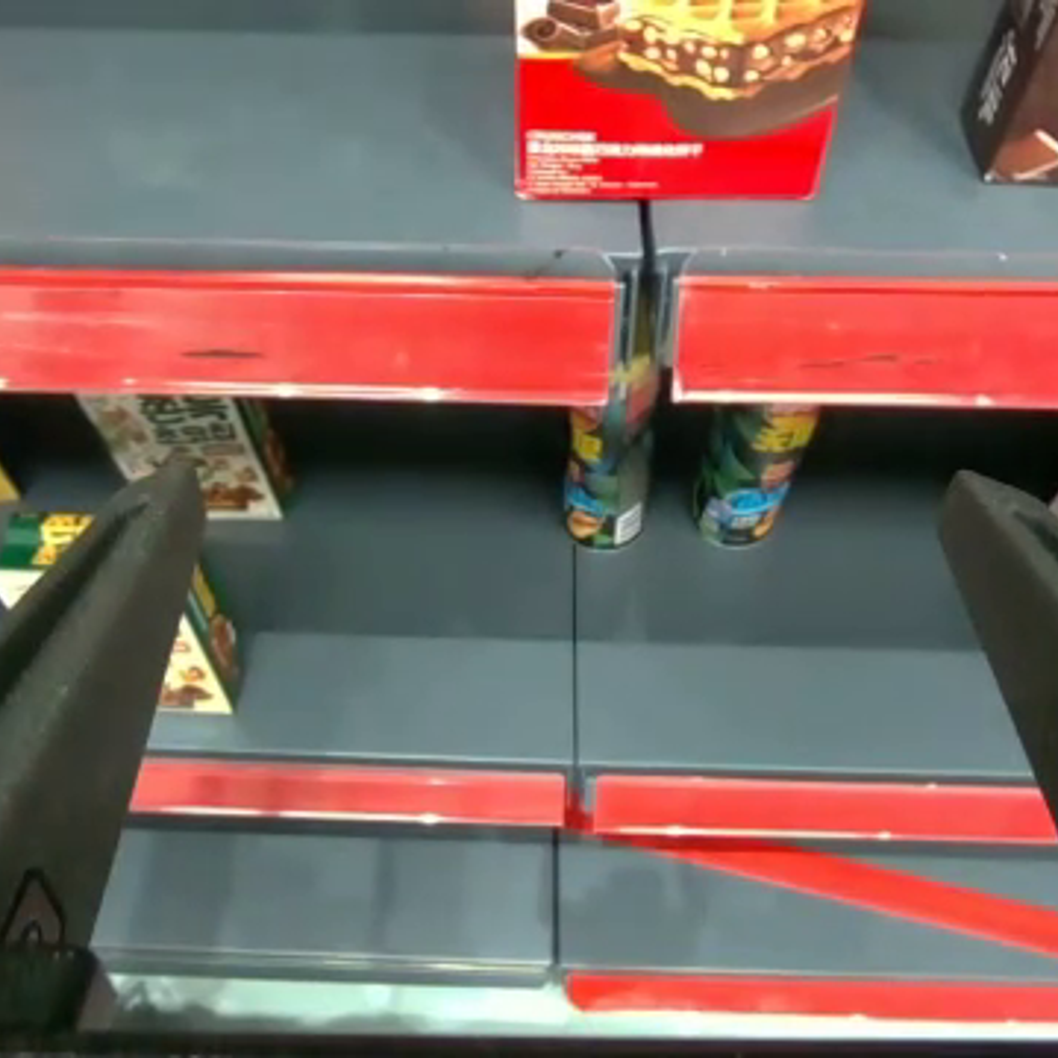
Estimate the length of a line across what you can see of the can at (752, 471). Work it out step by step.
Real size ≈ 6.3 cm
Endpoints: (703, 456), (787, 482)
Apparent size = √((787 - 703)² + (482 - 456)²) = 88 px
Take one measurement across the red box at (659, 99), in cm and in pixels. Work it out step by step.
Real size ≈ 10.3 cm
Endpoints: (518, 99), (836, 99)
Apparent size = 836 - 518 = 318 px
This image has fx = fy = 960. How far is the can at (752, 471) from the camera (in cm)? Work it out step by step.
Distance = focal length × real size / apparent size = 960 × 6.3 / 88 = 68.7 cm
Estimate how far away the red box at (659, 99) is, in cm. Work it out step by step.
Distance = focal length × real size / apparent size = 960 × 10.3 / 318 = 31.1 cm
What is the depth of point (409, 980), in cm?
100.1
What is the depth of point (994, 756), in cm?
65.2
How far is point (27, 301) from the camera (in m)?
0.32
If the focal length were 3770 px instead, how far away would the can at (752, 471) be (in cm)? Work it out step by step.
Distance = focal length × real size / apparent size = 3770 × 6.3 / 88 = 269.9 cm
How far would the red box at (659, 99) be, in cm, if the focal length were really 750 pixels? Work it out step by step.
Distance = focal length × real size / apparent size = 750 × 10.3 / 318 = 24.3 cm
